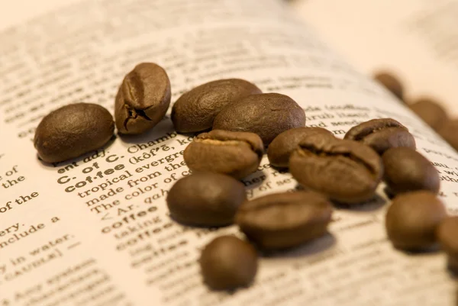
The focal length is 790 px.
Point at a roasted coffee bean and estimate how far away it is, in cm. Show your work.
Location: (285, 219)
Edge pixels: (238, 224), (331, 213)
Apparent size = √((331 − 238)² + (224 − 213)²) = 94 px
Real size ≈ 1.1 cm
Depth = focal length × real size ÷ apparent size = 790 × 1.1 ÷ 94 = 9.2 cm
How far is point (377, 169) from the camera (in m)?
0.097
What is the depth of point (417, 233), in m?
0.092
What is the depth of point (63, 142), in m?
0.111
